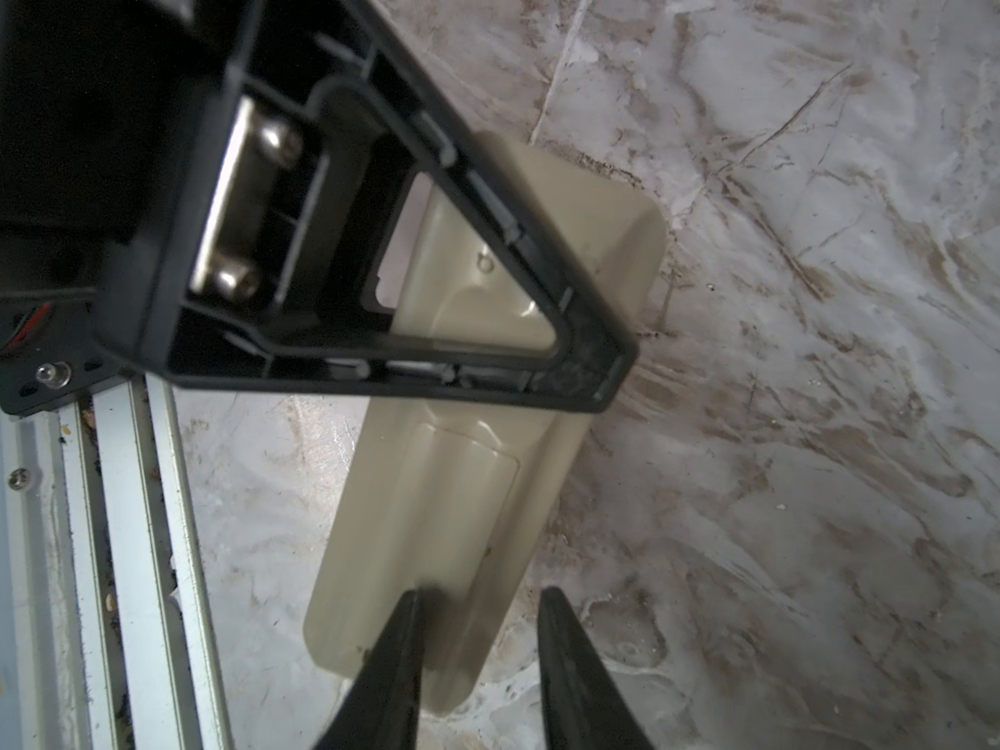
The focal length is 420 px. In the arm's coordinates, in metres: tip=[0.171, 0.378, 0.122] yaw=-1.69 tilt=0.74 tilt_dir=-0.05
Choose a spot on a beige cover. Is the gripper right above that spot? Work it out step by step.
Beige cover: pixel (457, 475)
Spot straight below the gripper: (478, 610)
Error right in the picture ~ -0.004 m
Error up in the picture ~ 0.027 m
Picture right, in the arm's axes = (cos(yaw), sin(yaw)) = (cos(-1.69), sin(-1.69)) = (-0.119, -0.993)
Picture up, in the arm's axes = (-sin(yaw), cos(yaw)) = (0.993, -0.119)
Move = error right * picture right + error up * picture up = -0.004 * (-0.119, -0.993) + 0.027 * (0.993, -0.119) = (0.027, 0.001) m
Goal = tip + move = (0.171, 0.378) + (0.027, 0.001) = (0.198, 0.379) m
Length of the move = sqrt(0.027**2 + 0.001**2) = 0.027 m
Lined up (within 0.02 m)? 0.027 >= 0.02, so no
